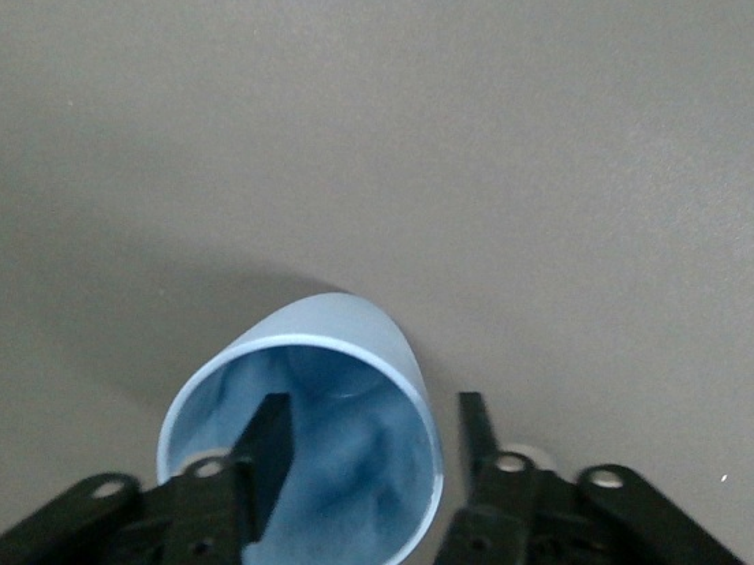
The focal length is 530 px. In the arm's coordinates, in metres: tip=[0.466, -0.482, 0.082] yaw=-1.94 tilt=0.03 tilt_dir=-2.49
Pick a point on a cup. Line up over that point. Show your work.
Cup: at (306, 436)
Spot straight below the gripper: (382, 357)
Gap right in the picture ~ -0.028 m
Gap up in the picture ~ -0.016 m
Picture right, in the arm's axes = (cos(yaw), sin(yaw)) = (cos(-1.94), sin(-1.94)) = (-0.361, -0.933)
Picture up, in the arm's axes = (-sin(yaw), cos(yaw)) = (0.933, -0.361)
Move = gap right * picture right + gap up * picture up = -0.028 * (-0.361, -0.933) + (-0.016) * (0.933, -0.361) = (-0.005, 0.032) m
Target = tip + move = (0.466, -0.482) + (-0.005, 0.032) = (0.461, -0.450) m
Length of the move = sqrt((-0.005)**2 + 0.032**2) = 0.032 m
Lined up before moving (within 0.02 m)? 0.032 >= 0.02, so no
